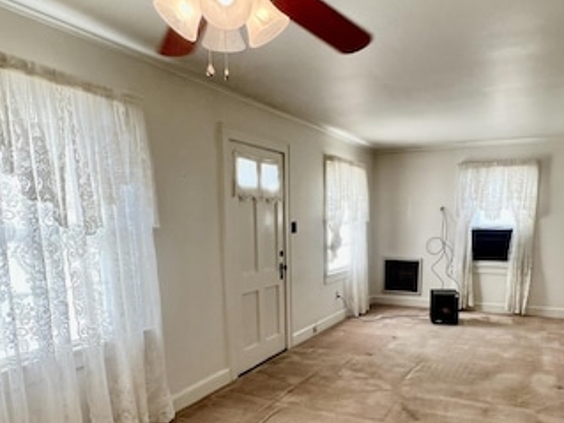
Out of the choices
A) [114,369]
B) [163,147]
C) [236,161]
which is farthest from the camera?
[236,161]

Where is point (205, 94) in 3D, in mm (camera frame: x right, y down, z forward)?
(-526, -783, 3509)

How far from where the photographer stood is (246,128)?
3.95 metres

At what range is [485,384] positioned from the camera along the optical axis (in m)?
3.33

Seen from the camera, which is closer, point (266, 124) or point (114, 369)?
point (114, 369)

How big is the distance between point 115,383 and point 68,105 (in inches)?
58.6

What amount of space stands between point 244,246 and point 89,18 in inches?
76.2

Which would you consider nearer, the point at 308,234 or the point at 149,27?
the point at 149,27

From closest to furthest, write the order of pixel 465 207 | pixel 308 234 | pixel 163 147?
1. pixel 163 147
2. pixel 308 234
3. pixel 465 207

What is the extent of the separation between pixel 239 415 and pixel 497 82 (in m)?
2.99

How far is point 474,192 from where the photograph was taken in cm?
595

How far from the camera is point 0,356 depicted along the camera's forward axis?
199 centimetres

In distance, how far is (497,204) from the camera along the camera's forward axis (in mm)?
5832

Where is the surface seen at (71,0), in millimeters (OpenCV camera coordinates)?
(-934, -905, 2337)

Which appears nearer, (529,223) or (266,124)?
(266,124)

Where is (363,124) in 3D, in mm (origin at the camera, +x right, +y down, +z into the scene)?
(883, -857, 5012)

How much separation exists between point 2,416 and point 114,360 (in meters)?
0.64

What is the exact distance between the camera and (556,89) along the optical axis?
140 inches

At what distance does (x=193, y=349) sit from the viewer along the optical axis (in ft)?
10.6

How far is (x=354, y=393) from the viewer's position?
3248 mm

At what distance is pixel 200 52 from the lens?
2900 mm

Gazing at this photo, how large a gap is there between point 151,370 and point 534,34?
293 cm

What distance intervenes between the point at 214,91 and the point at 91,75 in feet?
3.49
